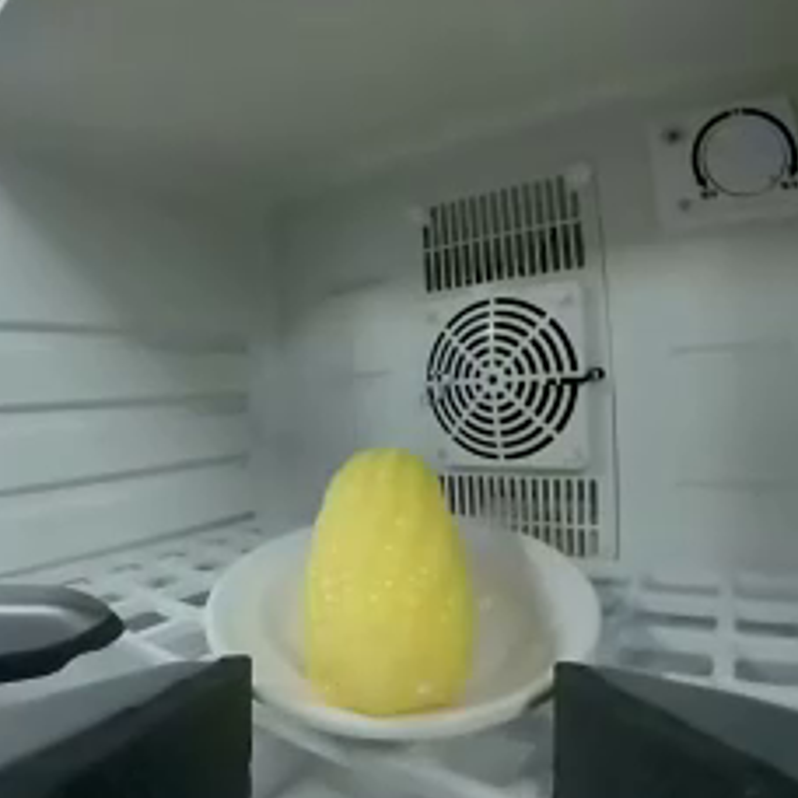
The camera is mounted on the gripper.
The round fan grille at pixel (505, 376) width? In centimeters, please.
Approx. 7.9 centimeters.
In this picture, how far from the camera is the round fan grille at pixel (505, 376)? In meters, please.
Approx. 0.255 meters.
